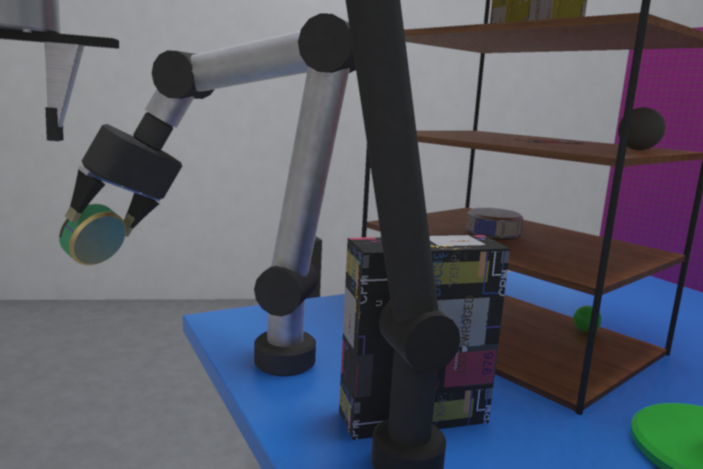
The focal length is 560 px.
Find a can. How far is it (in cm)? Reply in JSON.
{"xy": [93, 235], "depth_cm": 77.8}
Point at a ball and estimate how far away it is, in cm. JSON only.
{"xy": [644, 128], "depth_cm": 72.9}
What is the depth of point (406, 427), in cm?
53.7
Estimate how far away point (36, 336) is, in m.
2.90
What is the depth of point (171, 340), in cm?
293.7
